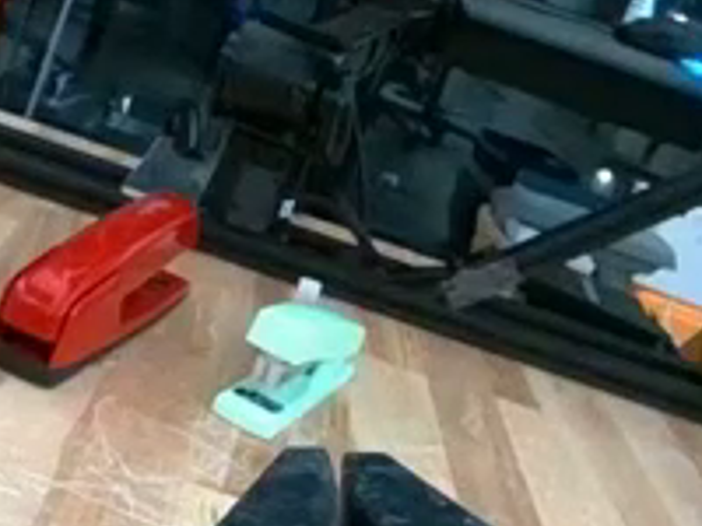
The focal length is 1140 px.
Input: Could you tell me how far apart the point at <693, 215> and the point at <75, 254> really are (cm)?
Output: 47.4 cm
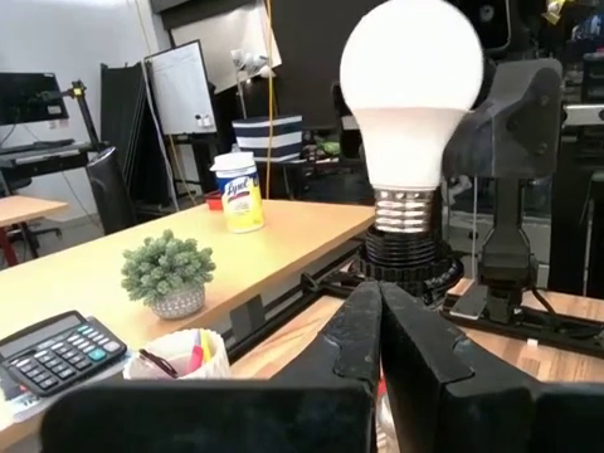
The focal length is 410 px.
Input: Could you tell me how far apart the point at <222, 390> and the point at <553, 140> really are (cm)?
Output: 20.8 cm
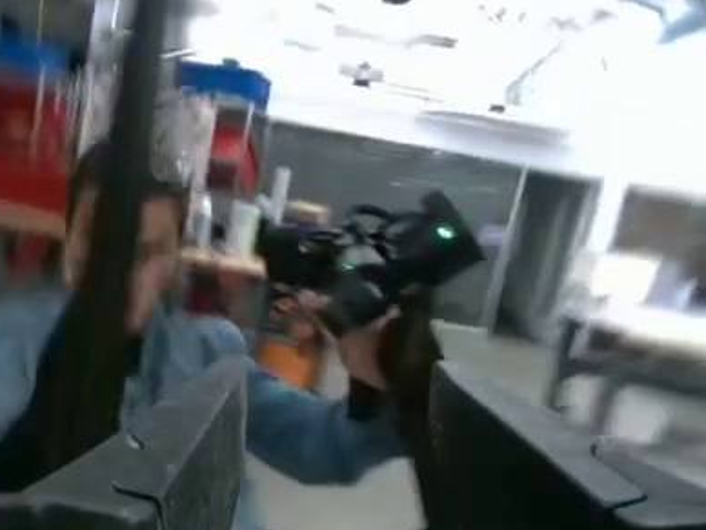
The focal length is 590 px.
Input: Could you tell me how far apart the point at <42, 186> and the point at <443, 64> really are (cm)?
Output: 238.9 cm
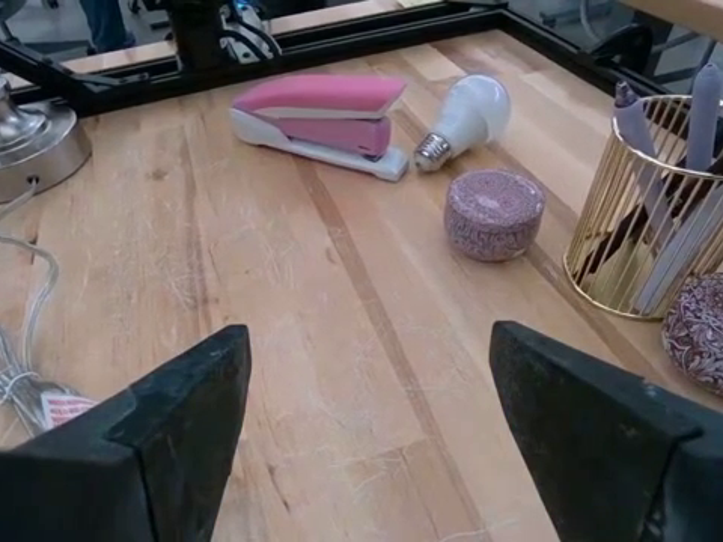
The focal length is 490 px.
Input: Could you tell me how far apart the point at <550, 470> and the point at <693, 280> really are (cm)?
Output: 23.0 cm
